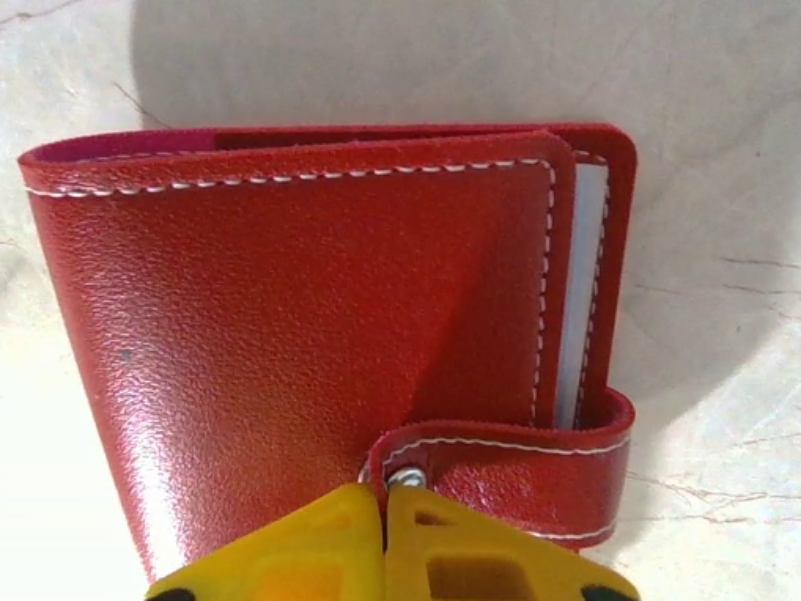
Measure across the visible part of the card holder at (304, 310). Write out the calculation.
Physical size: about 7.7 cm
Edge pixels: (76, 360), (613, 320)
Size in the image = sqrt((613 - 76)^2 + (360 - 320)^2) = 538 px
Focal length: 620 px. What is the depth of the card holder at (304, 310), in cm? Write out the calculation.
Depth = focal length * physical size / size in the image = 620 * 7.7 / 538 = 8.9 cm
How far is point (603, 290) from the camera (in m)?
0.087
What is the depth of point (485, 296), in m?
0.082
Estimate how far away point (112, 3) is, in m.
0.083
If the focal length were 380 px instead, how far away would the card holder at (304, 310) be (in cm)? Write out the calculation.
Depth = focal length * physical size / size in the image = 380 * 7.7 / 538 = 5.4 cm
